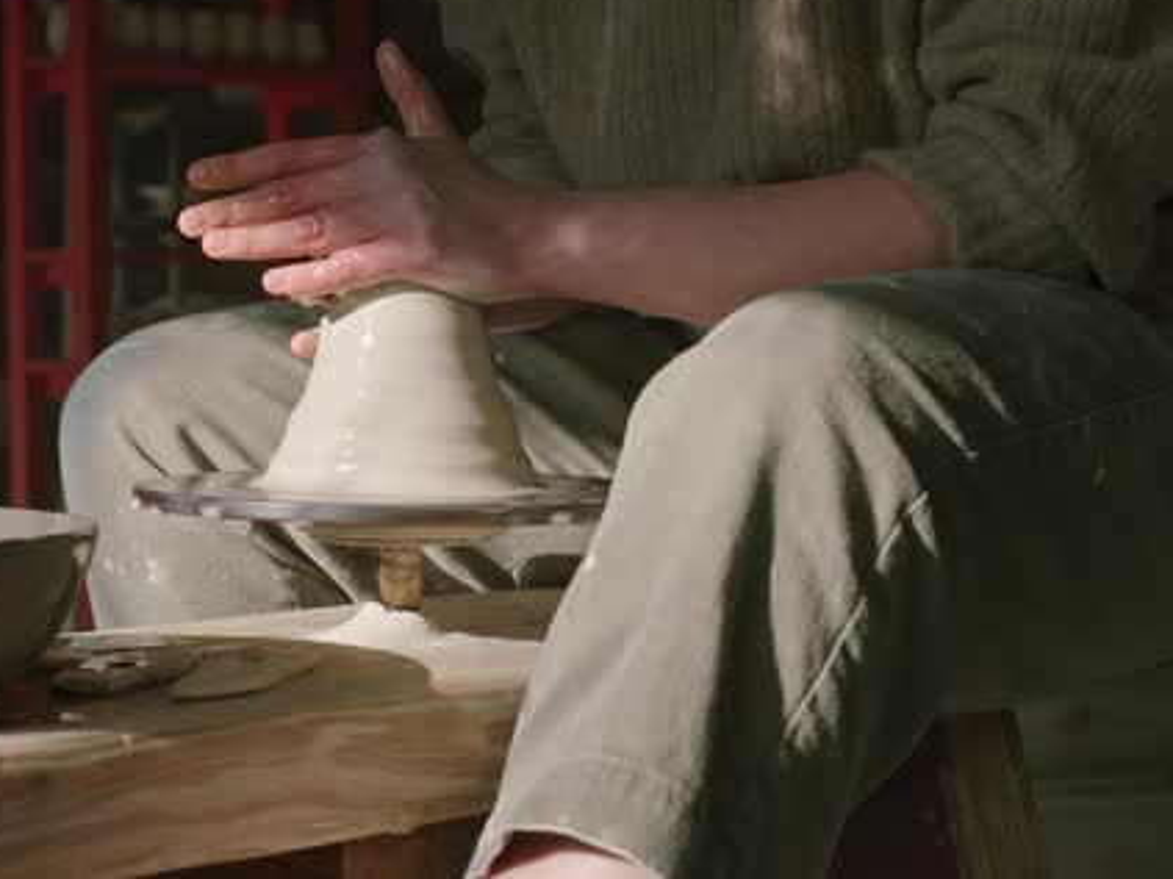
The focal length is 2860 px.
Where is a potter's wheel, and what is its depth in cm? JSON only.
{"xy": [378, 517], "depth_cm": 145.3}
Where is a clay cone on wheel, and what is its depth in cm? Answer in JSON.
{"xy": [400, 406], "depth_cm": 157.3}
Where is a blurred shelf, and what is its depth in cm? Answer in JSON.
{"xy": [198, 76], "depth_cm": 402.5}
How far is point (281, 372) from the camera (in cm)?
185.7
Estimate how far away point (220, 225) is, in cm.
162.8
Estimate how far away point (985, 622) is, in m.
1.388
